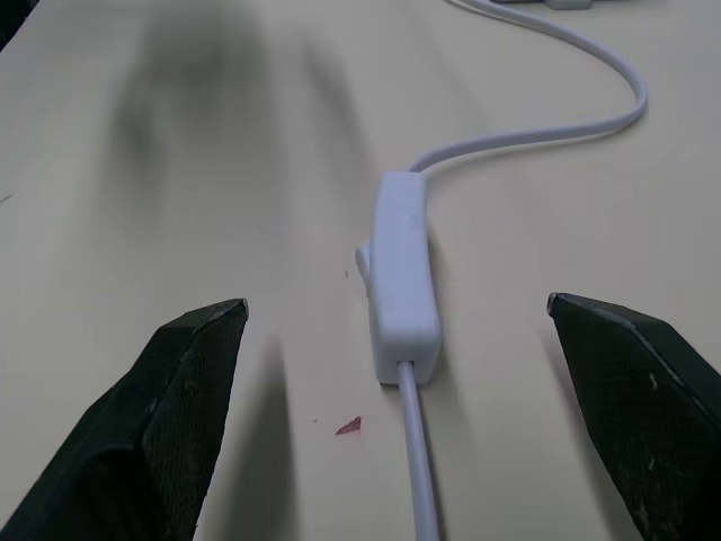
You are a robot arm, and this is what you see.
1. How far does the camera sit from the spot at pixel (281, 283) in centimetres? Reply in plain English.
The estimated depth of the spot at pixel (281, 283) from the camera is 13.7 centimetres.
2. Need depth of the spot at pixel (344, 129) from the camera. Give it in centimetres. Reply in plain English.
The spot at pixel (344, 129) has a depth from the camera of 18.6 centimetres.
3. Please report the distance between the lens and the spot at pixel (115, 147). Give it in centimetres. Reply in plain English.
The distance from the camera to the spot at pixel (115, 147) is 18.3 centimetres.
